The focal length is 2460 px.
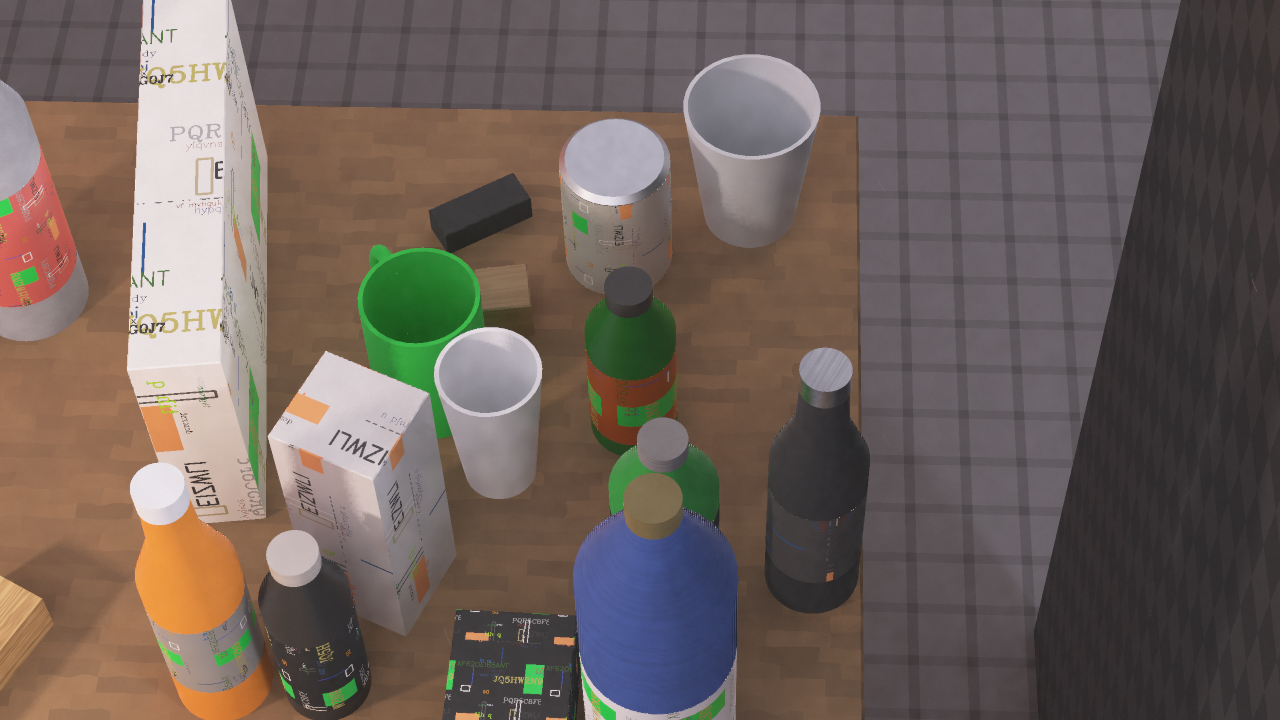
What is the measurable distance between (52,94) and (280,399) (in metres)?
1.332

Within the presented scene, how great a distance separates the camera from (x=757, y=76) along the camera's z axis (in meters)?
1.678

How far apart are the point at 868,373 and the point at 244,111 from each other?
43.35 inches

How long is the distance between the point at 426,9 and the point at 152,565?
5.337 ft

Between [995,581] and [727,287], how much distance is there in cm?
87.3

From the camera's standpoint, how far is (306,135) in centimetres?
178.5

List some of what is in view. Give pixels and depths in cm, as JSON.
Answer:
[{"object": "bottle", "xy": [817, 491], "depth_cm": 143.6}, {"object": "box", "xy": [200, 258], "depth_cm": 149.7}]

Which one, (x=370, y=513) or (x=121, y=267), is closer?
(x=370, y=513)

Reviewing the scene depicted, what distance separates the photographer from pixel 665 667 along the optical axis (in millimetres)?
1301

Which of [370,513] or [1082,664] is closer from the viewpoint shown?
[370,513]

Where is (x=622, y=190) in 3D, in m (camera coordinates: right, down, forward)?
(-0.011, -0.111, 1.610)

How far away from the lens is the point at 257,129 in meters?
1.726

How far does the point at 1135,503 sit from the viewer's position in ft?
6.006

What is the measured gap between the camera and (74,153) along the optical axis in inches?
70.07

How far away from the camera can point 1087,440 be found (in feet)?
6.866

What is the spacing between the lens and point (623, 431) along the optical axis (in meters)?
1.598

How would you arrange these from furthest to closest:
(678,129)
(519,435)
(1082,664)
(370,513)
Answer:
(1082,664) > (678,129) > (519,435) > (370,513)

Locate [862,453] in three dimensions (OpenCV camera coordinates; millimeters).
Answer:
(131, 55, 1442)
